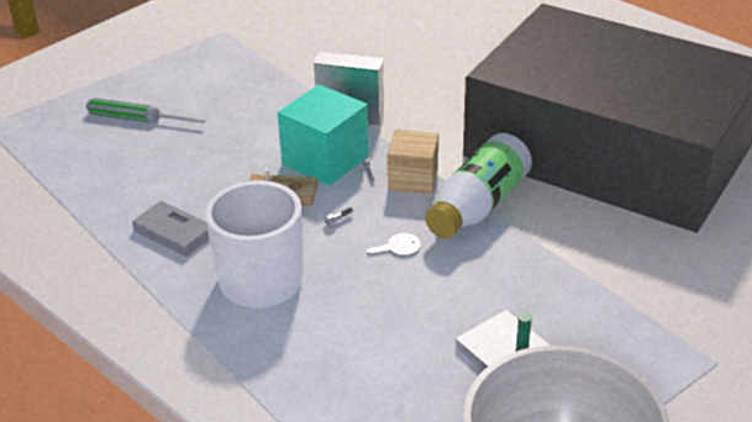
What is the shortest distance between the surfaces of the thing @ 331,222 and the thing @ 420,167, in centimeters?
4.7

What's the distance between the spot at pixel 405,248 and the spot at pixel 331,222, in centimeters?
7.1

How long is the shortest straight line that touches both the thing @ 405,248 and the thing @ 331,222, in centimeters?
4.4

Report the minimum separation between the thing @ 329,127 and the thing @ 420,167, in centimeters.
2.9

